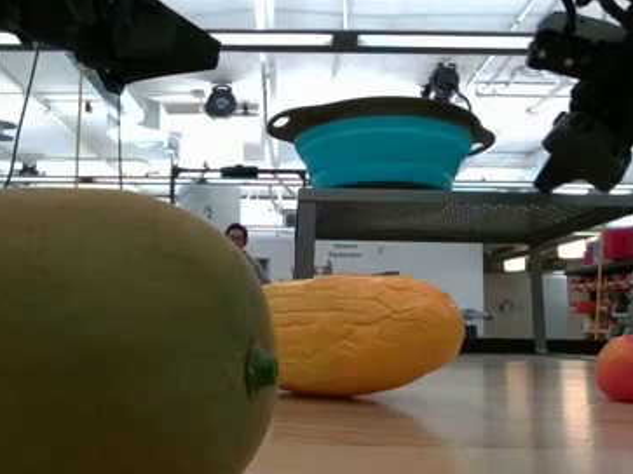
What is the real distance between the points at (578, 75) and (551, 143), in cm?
7.3
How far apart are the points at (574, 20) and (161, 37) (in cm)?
30.4
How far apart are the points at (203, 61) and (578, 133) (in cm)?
27.6
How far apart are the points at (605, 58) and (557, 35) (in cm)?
4.0
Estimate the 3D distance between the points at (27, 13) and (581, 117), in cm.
38.5
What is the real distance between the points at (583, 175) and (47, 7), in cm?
38.2
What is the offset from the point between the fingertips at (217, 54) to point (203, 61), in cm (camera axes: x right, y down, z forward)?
-1.2, 0.2, 1.1
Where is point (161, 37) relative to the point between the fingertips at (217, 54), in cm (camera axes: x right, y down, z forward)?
-3.6, 0.0, -3.3
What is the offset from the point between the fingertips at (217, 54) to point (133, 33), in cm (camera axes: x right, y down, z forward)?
-5.4, 0.1, -4.4
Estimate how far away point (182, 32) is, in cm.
41.1
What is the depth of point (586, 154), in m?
0.370
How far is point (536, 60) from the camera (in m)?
0.405
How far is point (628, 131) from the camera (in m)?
0.415
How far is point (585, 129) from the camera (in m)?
0.371
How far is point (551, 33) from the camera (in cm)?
39.0
